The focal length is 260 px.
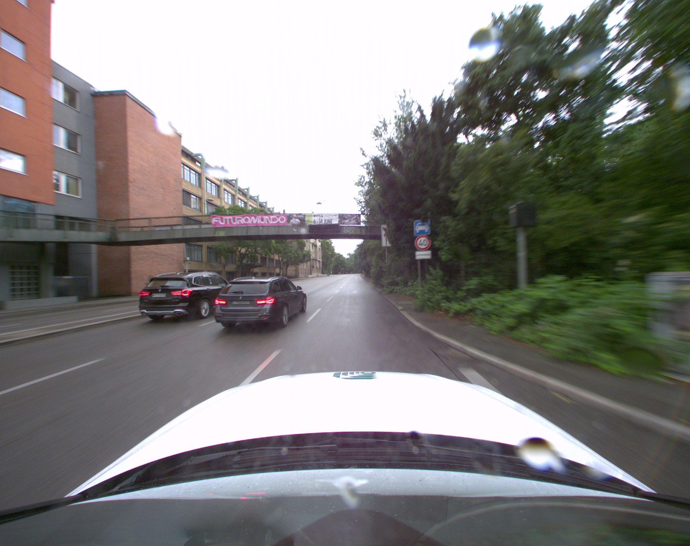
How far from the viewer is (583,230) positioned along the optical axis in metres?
6.97

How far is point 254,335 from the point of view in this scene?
6.39m

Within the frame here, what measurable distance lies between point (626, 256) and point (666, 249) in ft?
2.45

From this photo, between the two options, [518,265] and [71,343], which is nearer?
[71,343]

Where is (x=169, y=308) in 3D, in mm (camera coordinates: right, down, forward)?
(-5254, 1047, 7998)

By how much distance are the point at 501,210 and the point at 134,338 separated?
1094 centimetres

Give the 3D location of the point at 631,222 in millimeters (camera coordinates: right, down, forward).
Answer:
(6774, -1167, 6018)

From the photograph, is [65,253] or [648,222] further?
[65,253]

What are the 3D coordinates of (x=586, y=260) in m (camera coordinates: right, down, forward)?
(6.72, -0.33, 7.11)

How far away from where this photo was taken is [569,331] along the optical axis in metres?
4.35

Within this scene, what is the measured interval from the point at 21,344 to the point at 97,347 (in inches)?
81.9

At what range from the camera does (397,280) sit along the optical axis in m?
16.3

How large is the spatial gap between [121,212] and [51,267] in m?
7.58

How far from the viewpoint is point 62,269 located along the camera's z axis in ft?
88.0

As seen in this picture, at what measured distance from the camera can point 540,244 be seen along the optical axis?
7.57 meters

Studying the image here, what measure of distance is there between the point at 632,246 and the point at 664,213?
2.40m

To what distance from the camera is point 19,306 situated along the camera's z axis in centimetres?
1713

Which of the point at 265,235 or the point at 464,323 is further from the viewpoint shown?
the point at 265,235

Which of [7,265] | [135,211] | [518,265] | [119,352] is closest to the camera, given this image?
[119,352]

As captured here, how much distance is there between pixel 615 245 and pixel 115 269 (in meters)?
34.3

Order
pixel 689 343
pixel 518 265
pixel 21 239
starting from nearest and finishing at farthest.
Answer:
pixel 689 343 → pixel 518 265 → pixel 21 239

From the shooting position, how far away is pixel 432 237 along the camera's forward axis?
10.4 metres

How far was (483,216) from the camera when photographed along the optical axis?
29.5 ft
